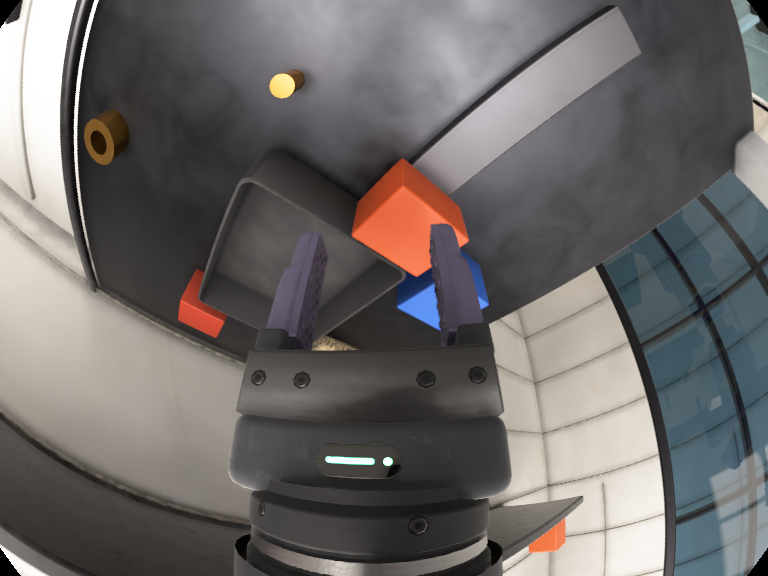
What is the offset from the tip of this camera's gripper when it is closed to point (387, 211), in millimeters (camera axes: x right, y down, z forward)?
(6, -23, 32)

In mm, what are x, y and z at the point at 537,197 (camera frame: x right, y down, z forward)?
(129, -76, 202)

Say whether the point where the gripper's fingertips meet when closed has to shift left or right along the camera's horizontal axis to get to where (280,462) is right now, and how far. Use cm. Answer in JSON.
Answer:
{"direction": "left", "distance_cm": 2.0}

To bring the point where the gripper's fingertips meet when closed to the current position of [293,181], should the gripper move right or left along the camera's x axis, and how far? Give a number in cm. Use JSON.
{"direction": "left", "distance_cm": 5.7}

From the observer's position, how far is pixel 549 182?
19.0 centimetres

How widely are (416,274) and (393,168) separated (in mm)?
77

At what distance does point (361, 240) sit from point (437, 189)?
2.52 inches

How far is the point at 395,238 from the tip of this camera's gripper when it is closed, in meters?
0.050

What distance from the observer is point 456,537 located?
0.037 m

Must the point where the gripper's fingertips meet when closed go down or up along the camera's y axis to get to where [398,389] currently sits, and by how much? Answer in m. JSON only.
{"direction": "down", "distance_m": 0.047}

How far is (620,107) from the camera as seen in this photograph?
0.125 m

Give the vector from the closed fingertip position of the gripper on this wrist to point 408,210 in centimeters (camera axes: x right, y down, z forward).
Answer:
(1.8, -2.3, 3.0)

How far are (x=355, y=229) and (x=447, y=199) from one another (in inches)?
2.71

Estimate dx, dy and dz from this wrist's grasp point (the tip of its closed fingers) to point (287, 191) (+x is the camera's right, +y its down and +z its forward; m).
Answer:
(-0.058, -0.039, 0.035)

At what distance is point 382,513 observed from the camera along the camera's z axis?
38mm

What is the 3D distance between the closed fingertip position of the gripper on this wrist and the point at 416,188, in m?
0.051

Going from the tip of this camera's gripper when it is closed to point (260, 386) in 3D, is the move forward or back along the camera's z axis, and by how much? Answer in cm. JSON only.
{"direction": "back", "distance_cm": 6.2}

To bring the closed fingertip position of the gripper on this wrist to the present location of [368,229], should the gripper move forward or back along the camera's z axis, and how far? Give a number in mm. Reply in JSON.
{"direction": "forward", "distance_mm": 43}

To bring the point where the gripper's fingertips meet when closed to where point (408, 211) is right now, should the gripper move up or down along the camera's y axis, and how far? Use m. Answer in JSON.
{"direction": "up", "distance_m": 0.023}

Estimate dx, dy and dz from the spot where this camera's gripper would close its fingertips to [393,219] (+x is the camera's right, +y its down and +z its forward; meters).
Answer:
(0.009, -0.019, 0.036)
